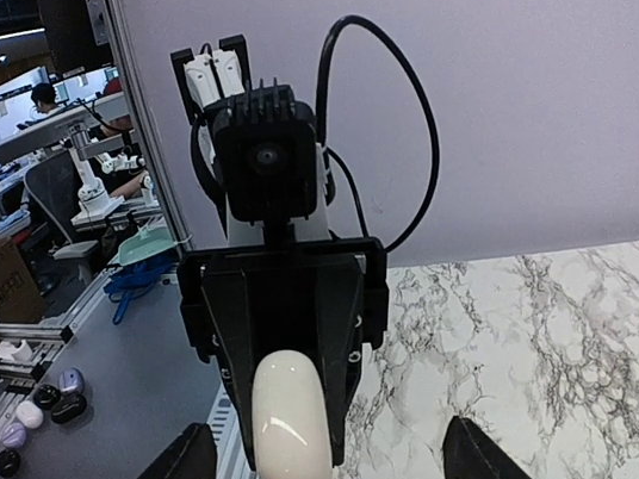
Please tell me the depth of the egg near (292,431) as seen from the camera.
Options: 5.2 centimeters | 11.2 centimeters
11.2 centimeters
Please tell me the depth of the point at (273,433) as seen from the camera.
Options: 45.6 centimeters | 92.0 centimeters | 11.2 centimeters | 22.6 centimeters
11.2 centimeters
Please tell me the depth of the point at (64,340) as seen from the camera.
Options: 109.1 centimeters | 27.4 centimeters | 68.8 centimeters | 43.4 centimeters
68.8 centimeters
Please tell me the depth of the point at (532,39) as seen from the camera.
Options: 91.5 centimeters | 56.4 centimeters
56.4 centimeters
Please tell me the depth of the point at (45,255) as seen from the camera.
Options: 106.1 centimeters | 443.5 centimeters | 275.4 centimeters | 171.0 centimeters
275.4 centimeters
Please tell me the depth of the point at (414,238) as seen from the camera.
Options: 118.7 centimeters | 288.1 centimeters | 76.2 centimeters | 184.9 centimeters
76.2 centimeters
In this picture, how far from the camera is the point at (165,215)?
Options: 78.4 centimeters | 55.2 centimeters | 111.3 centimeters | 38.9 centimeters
78.4 centimeters
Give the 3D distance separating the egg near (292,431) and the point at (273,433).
0.6 centimeters.
